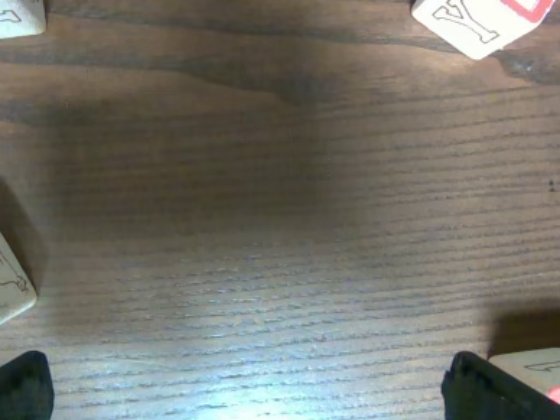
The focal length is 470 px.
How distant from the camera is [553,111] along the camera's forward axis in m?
0.174

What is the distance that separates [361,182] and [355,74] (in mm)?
37

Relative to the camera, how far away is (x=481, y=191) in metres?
0.170

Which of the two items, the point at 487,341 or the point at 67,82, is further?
the point at 487,341

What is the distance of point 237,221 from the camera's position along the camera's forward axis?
0.155 metres

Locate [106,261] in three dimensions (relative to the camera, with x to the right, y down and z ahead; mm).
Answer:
(-56, 17, 148)

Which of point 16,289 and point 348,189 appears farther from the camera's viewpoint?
point 348,189

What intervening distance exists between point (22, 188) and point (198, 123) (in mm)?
60

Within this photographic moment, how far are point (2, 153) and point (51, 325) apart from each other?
0.057 m

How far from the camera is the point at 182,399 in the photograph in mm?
152

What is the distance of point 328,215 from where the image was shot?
6.31 inches

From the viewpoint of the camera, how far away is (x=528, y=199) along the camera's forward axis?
173mm

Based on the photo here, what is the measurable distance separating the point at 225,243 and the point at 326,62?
0.070 meters

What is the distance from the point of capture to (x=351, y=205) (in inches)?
6.37

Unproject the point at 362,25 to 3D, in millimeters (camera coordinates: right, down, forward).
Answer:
(28, -63, 163)

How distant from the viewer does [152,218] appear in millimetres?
151

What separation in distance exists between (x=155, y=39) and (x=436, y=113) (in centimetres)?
9.9

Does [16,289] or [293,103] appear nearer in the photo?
[16,289]

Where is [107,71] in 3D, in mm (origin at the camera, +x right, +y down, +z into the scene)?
(-56, -45, 149)

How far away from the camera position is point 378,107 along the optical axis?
16.4 cm

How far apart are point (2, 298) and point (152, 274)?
0.045 metres
